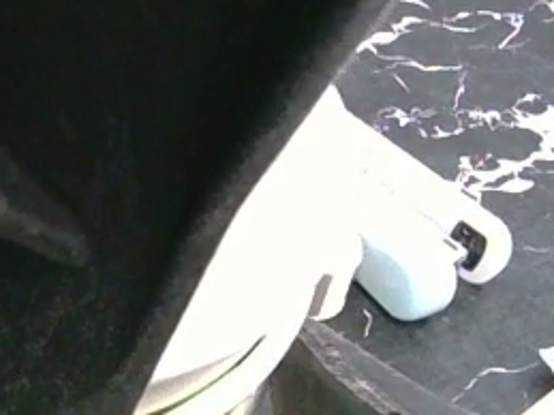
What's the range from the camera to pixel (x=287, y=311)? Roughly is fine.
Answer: The camera is 5 in from pixel (x=287, y=311).
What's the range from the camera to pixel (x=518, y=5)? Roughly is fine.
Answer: The camera is 22 in from pixel (x=518, y=5).
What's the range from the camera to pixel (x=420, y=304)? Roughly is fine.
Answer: The camera is 14 in from pixel (x=420, y=304).
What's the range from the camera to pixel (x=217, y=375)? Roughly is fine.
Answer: The camera is 4 in from pixel (x=217, y=375).
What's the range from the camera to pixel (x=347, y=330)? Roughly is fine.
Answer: The camera is 14 in from pixel (x=347, y=330).
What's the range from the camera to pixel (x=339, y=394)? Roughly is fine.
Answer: The camera is 4 in from pixel (x=339, y=394).
